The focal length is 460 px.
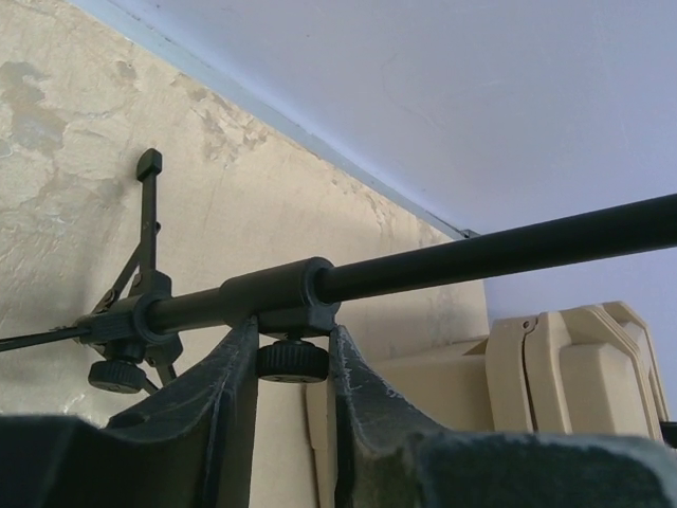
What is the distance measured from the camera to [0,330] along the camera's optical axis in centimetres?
19.5

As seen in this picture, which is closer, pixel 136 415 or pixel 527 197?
pixel 136 415

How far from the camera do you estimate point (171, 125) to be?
29.9cm

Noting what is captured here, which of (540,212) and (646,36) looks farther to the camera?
(540,212)

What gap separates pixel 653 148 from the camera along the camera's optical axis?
518 mm

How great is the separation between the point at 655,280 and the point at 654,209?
708 millimetres

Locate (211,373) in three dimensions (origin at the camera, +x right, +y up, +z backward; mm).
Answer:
(-28, -26, -97)

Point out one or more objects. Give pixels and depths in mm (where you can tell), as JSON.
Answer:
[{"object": "stand tube", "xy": [541, 238], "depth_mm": 105}, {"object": "matt tan plastic case", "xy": [583, 370], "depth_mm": 233}, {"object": "knob", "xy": [292, 361]}]

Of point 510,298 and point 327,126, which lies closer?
point 327,126

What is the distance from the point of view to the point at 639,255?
695 millimetres

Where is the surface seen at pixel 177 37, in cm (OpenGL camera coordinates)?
(-11.7, 15.7, -32.5)

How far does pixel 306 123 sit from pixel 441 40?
0.489 ft

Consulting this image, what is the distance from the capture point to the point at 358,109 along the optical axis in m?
0.426

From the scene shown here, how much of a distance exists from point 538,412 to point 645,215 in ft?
0.554

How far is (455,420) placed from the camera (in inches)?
10.52

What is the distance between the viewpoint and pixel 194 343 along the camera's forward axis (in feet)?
0.907

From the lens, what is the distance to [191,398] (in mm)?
83

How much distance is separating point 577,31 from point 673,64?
4.15 inches
